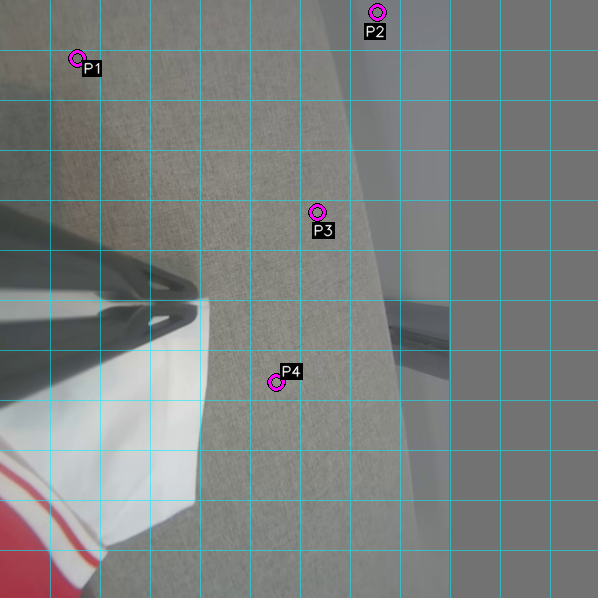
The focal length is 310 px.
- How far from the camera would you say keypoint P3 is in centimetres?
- approximately 14.9 centimeters
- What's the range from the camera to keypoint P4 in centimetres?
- approximately 15.1 centimeters
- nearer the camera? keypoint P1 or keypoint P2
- keypoint P1
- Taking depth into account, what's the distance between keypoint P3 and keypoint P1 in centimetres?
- approximately 11.5 centimeters
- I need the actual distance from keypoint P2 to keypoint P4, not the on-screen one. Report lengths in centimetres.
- approximately 40.9 centimeters
